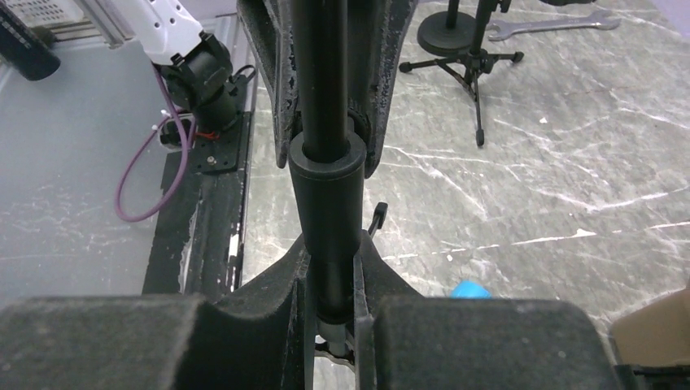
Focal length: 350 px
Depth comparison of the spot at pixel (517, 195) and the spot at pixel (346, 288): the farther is the spot at pixel (517, 195).
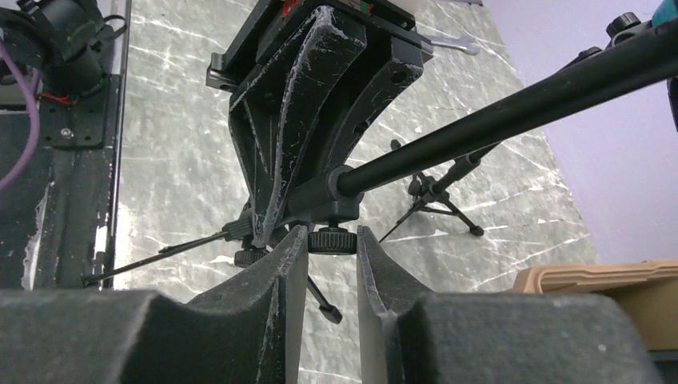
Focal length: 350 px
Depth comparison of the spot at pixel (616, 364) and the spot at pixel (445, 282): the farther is the spot at pixel (445, 282).
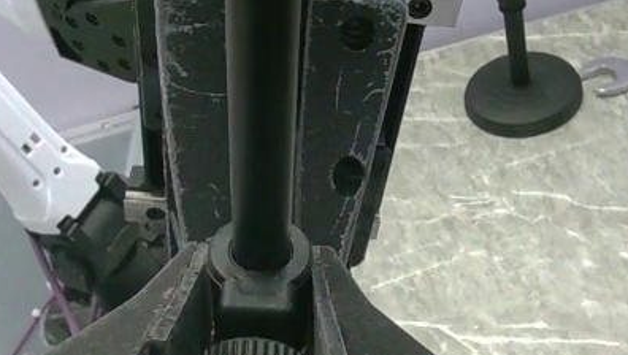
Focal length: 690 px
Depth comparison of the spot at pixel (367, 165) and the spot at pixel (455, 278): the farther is the spot at pixel (455, 278).
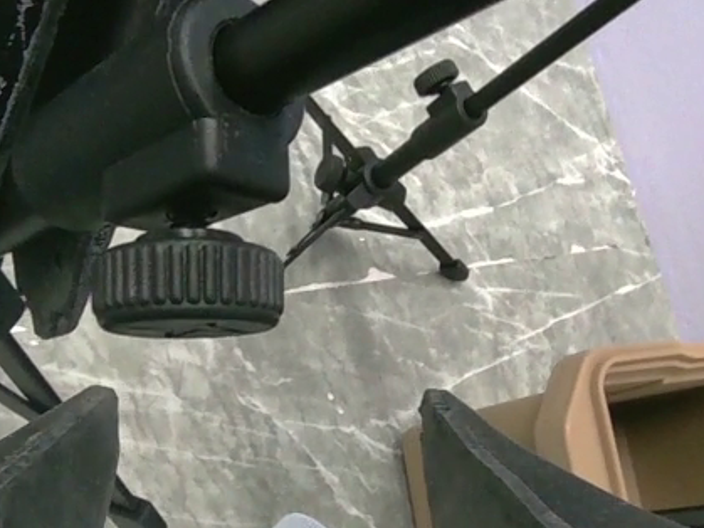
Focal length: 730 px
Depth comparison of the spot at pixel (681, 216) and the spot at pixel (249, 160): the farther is the spot at pixel (681, 216).
